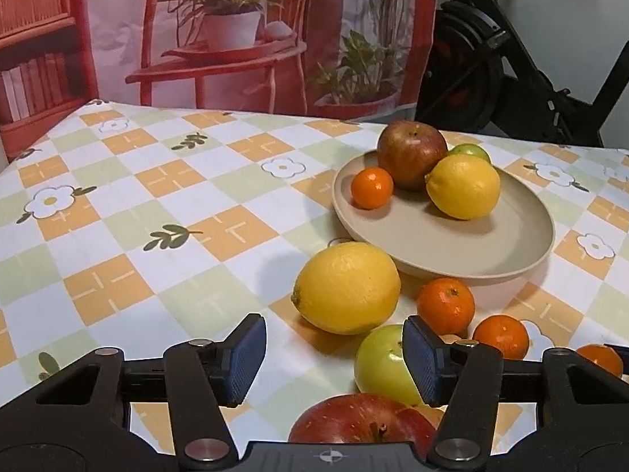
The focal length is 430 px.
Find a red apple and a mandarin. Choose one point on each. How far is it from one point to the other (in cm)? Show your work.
Red apple: at (412, 155), depth ~ 36.7 cm
Mandarin: at (372, 187), depth ~ 35.7 cm
Gap across the image ~ 4.7 cm
Depth gap = 36.7 - 35.7 = 1.0 cm
Distance = sqrt(gap across the image**2 + depth gap**2) = sqrt(4.7**2 + 1.0**2) = 4.8 cm
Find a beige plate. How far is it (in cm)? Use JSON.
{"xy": [455, 249], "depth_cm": 33.8}
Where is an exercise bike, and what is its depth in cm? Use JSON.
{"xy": [519, 59], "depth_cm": 118.9}
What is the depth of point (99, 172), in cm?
39.7
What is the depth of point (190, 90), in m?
0.873
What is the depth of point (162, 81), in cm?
81.6
